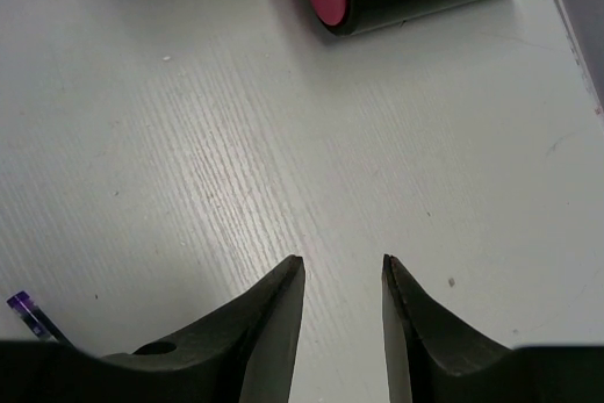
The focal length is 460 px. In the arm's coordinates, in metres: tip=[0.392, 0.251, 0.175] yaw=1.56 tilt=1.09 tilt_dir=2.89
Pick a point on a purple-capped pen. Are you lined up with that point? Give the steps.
Purple-capped pen: at (21, 303)
Where the gripper would land if lowered straight down: (252, 275)
Gap right in the image: about -0.121 m
Gap up in the image: about -0.017 m
Image right, in the arm's axes = (cos(yaw), sin(yaw)) = (cos(1.56), sin(1.56)) = (0.011, 1.000)
Image up, in the arm's axes = (-sin(yaw), cos(yaw)) = (-1.000, 0.011)
Move = gap right * image right + gap up * image up = -0.121 * (0.011, 1.000) + (-0.017) * (-1.000, 0.011) = (0.016, -0.121) m
Target = tip + move = (0.392, 0.251) + (0.016, -0.121) = (0.408, 0.130) m
Length of the move = sqrt(0.016^2 + (-0.121)^2) = 0.122 m
Lined up (within 0.02 m)? 0.122 >= 0.02, so no
